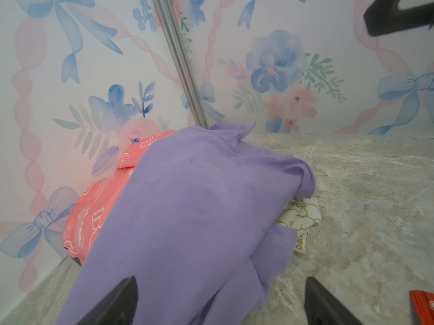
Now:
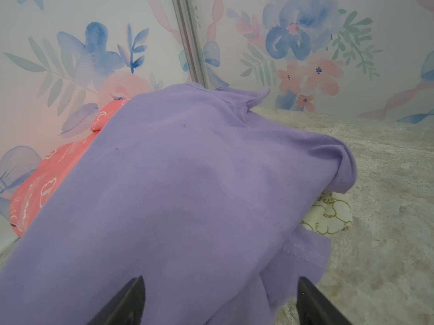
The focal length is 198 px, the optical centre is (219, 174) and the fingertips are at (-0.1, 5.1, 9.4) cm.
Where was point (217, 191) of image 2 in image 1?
[216, 206]
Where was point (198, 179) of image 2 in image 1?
[203, 199]
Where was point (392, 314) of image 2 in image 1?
[355, 285]
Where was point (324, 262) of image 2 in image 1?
[293, 246]
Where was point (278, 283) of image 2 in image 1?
[264, 264]
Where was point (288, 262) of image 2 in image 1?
[269, 249]
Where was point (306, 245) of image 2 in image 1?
[280, 235]
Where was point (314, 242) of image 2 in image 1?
[284, 233]
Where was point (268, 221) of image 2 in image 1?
[252, 222]
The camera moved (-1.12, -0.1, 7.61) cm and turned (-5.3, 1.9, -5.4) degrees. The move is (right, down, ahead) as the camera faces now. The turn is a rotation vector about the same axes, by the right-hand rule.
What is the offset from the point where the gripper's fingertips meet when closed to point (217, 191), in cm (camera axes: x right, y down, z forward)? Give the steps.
Same point in image 1: (216, 206)
Lens distortion: small, but non-square pixels can throw off triangulation
Depth ~ 16.0 cm
Right of the camera = (x - centre x) * depth / focal length = (217 - 219) * 16.0 / 198 = -0.2 cm
Down from the camera = (y - centre y) * depth / focal length = (191 - 174) * 16.0 / 198 = 1.4 cm
From the fingertips = (right, down, depth) - fingertips = (-0.2, 1.4, 16.0) - (-0.1, 5.1, 9.4) = (-0.1, -3.7, 6.6) cm
Would the fingertips close on that exact spot? no
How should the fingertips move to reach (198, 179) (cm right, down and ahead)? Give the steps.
Same point in image 1: (203, 199)
Lens distortion: small
Corrected for the turn = (203, 199) rotated by (5.3, -1.9, 5.4) degrees = (195, 179)
Parallax in x = 195 - 198 = -3 px, too small to triangulate
Depth ~ 16.3 cm
Right of the camera = (x - centre x) * depth / focal length = (198 - 219) * 16.3 / 198 = -1.7 cm
Down from the camera = (y - centre y) * depth / focal length = (179 - 174) * 16.3 / 198 = 0.4 cm
From the fingertips = (right, down, depth) - fingertips = (-1.7, 0.4, 16.3) - (-0.1, 5.1, 9.4) = (-1.6, -4.7, 6.9) cm
Would the fingertips close on that exact spot? no
